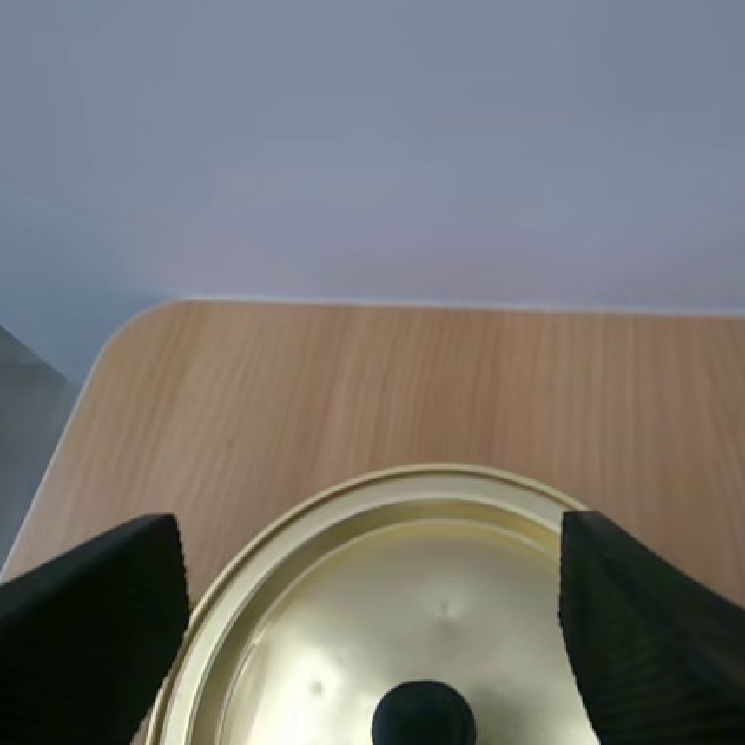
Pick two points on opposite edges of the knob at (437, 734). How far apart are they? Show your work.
Physical span: about 2.9 cm
Opposite edges: (370, 734), (476, 734)
Span in pixels = 476 - 370 = 106 px
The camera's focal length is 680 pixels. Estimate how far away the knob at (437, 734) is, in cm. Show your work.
Distance = focal length * physical span / span in pixels = 680 * 2.9 / 106 = 18.6 cm
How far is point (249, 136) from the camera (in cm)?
27.2
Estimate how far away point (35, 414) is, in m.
1.245
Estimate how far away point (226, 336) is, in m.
0.365
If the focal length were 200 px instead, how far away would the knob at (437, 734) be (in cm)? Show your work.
Distance = focal length * physical span / span in pixels = 200 * 2.9 / 106 = 5.5 cm
